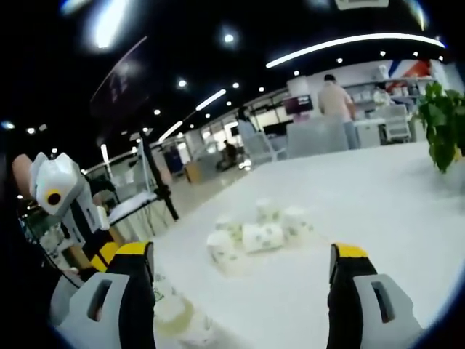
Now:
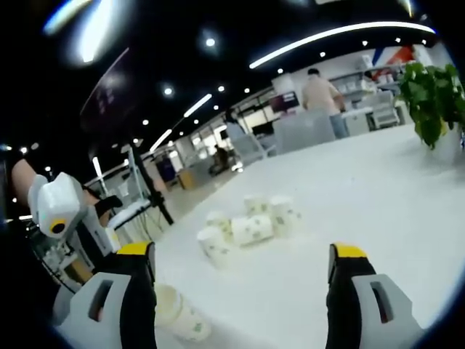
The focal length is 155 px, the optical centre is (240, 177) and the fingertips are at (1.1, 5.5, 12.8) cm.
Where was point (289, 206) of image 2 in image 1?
[302, 218]
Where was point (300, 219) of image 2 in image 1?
[312, 232]
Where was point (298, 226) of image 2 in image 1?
[310, 238]
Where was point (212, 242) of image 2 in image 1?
[222, 248]
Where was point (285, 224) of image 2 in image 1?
[298, 236]
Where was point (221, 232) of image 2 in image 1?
[230, 237]
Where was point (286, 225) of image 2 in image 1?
[298, 237]
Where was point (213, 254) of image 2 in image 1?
[221, 260]
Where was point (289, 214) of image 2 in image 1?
[302, 227]
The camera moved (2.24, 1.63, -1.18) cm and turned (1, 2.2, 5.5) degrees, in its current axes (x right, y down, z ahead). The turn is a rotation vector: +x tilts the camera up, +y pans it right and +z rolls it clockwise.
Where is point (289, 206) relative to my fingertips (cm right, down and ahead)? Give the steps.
In image 1: (302, 218)
Lens distortion: too large to triangulate
Depth ≈ 28.5 cm
Right of the camera ≈ 9.5 cm
Down from the camera ≈ 5.6 cm
Offset = (right, down, depth) − fingertips = (9.5, 5.6, 28.5) − (1.1, 5.5, 12.8) = (8.4, 0.1, 15.7) cm
Between the fingers? no
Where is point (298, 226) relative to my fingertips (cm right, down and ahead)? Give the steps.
In image 1: (310, 238)
Lens distortion: too large to triangulate
Depth ≈ 29.8 cm
Right of the camera ≈ 12.3 cm
Down from the camera ≈ 10.4 cm
Offset = (right, down, depth) − fingertips = (12.3, 10.4, 29.8) − (1.1, 5.5, 12.8) = (11.2, 4.9, 17.0) cm
Between the fingers? no
